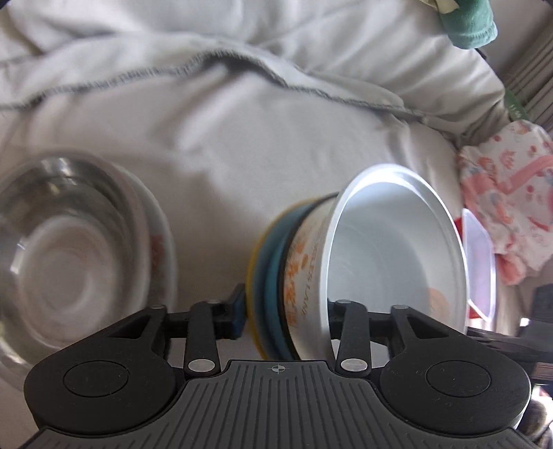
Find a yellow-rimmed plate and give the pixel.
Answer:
(255, 266)

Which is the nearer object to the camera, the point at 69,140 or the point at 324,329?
the point at 324,329

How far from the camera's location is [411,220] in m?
0.16

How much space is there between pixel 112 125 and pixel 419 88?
622 millimetres

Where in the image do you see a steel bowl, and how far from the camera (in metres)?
(62, 255), 0.156 metres

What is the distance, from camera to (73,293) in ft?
0.49

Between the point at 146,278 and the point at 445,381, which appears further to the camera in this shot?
the point at 146,278

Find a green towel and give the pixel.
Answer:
[470,20]

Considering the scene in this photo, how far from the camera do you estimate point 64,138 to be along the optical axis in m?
0.20

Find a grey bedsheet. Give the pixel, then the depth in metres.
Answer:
(241, 137), 0.281 metres

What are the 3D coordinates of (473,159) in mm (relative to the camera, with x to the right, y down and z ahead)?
(504, -175, 508)

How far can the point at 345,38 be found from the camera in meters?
0.38

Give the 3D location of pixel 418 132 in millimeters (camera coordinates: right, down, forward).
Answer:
(324, -218, 502)

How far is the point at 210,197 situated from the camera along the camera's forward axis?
9.18 inches

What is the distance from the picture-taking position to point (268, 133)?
11.82 inches

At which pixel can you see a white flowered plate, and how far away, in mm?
(159, 241), 158 mm

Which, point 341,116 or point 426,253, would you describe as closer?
point 426,253

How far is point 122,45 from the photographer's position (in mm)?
264

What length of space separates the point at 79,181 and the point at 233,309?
0.514ft

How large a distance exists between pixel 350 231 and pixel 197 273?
0.12 meters

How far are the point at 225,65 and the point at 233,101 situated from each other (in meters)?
0.09

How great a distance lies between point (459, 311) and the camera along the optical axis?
0.14 m

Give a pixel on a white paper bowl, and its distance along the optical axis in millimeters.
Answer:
(390, 255), 176 millimeters
